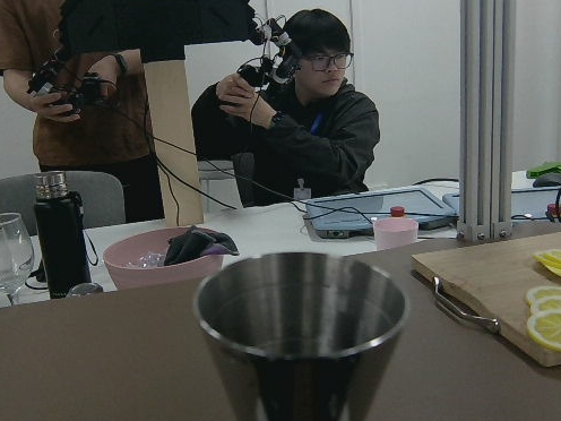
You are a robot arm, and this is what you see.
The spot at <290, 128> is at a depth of 1.432m.
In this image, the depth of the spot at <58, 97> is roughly 1.349m.
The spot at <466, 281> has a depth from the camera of 0.588m.
